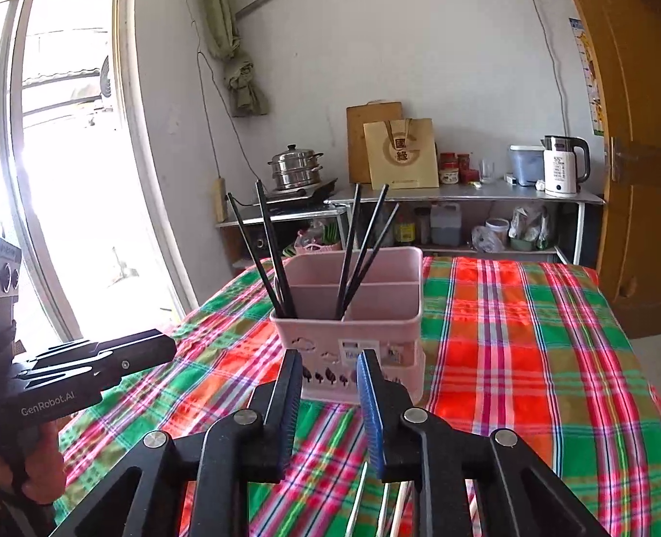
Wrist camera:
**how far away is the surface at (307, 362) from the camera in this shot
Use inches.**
11.9 inches or so.

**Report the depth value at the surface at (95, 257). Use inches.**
That's 111.1 inches.

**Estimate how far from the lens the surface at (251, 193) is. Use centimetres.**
About 175.7 centimetres.

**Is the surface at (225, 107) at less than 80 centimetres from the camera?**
No

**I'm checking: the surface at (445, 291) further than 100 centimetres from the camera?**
No

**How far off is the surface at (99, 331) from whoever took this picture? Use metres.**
Looks like 2.117 metres.

